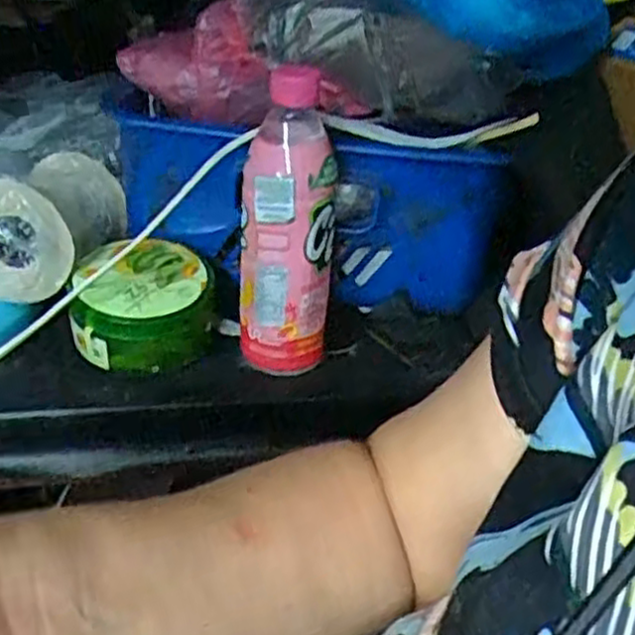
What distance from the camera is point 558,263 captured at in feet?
0.90

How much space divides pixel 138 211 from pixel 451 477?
1.248ft

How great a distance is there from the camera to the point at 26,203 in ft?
1.70

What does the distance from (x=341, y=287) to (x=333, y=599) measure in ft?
1.04

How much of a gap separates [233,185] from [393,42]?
0.15m

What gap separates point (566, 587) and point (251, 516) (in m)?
0.13

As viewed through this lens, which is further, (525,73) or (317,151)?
(525,73)

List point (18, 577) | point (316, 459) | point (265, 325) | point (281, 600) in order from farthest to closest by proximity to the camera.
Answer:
point (265, 325)
point (316, 459)
point (281, 600)
point (18, 577)

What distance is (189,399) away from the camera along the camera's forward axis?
54.0 centimetres

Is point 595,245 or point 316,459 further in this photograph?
point 316,459

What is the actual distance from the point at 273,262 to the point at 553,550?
1.061 ft

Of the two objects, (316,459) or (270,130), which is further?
(270,130)

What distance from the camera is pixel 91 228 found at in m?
0.57

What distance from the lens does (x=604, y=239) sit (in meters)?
0.25

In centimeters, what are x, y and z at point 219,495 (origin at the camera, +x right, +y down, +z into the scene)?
(-4.0, 7.3, 31.4)

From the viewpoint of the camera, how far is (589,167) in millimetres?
572

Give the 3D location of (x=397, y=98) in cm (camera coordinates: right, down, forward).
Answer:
(5.6, -15.3, 54.7)

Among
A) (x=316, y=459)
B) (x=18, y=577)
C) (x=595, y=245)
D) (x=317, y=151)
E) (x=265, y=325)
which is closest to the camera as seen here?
(x=18, y=577)

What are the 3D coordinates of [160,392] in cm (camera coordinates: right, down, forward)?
(-11.0, 5.2, 53.7)

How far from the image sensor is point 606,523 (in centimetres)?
21.0

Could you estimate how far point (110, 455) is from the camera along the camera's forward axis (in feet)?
1.70

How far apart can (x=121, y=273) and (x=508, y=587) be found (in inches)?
15.44

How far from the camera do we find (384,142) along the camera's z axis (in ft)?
1.81
